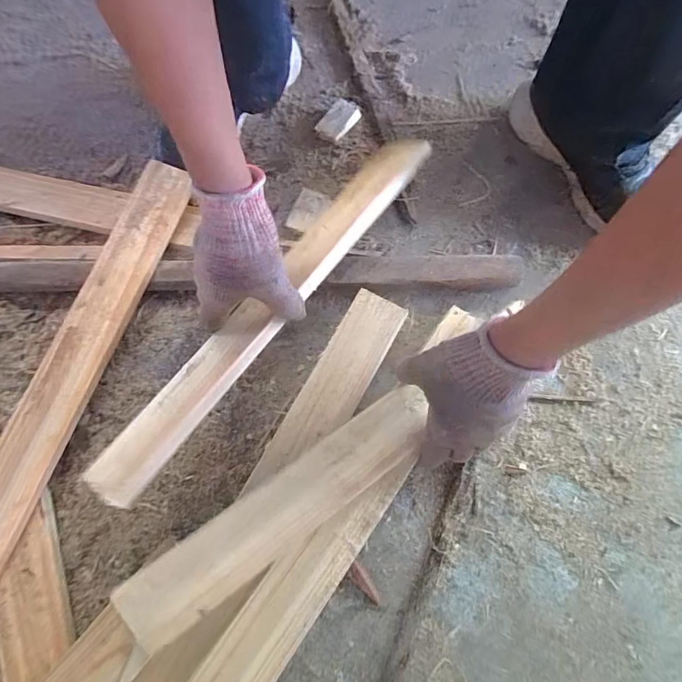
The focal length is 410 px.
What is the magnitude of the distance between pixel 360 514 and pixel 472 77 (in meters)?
0.631

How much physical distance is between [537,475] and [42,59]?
3.035ft

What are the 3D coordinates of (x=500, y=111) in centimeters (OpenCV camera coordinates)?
(22.9, -33.0, 59.0)

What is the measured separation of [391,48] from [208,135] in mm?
491

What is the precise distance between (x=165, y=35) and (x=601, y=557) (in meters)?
0.575

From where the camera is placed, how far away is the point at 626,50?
36.8 centimetres

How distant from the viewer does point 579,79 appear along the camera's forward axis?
41.5 centimetres

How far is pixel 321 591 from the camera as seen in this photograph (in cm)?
38.5

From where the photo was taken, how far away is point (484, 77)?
0.614 m

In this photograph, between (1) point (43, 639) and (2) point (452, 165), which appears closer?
(1) point (43, 639)

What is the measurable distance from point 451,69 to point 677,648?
758mm

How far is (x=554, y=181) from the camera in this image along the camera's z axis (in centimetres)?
56.0

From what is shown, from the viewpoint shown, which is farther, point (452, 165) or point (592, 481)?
point (452, 165)

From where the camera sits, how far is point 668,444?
452mm

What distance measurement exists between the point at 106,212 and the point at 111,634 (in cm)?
46.6

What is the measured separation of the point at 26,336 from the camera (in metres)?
0.486

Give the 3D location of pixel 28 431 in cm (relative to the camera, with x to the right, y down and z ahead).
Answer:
(-32.2, 9.3, 42.1)

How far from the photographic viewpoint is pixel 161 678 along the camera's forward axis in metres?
0.371

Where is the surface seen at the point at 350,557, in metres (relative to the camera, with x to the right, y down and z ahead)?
(0.009, 0.210, 0.398)

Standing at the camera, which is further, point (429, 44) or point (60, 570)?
point (429, 44)

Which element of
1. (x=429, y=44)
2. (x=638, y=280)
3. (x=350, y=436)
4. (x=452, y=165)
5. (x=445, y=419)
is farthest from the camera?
(x=429, y=44)

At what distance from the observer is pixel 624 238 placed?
0.755 feet

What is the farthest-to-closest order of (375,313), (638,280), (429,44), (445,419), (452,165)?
(429,44) → (452,165) → (375,313) → (445,419) → (638,280)
